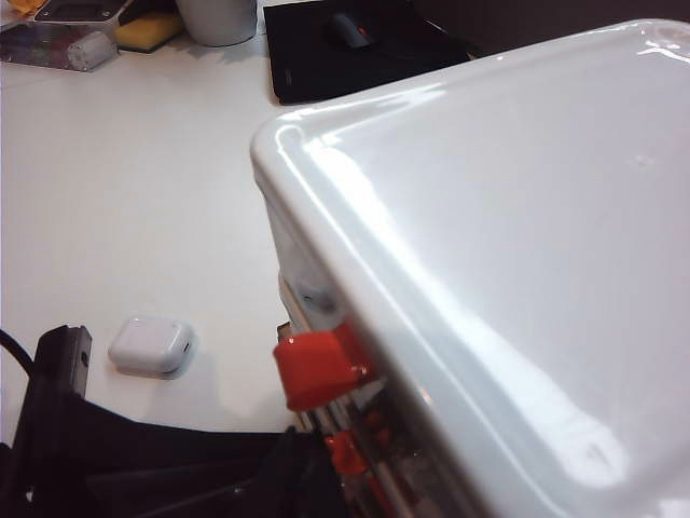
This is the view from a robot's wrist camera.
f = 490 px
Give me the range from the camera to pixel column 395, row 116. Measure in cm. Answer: 14.1 centimetres
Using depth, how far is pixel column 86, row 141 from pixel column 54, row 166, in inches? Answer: 2.3 inches
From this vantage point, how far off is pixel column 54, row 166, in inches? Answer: 23.3 inches
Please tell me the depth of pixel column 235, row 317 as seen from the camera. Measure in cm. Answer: 40.8 centimetres
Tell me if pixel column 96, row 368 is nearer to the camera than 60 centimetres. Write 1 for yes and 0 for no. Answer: 1
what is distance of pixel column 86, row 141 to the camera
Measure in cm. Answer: 63.0 centimetres
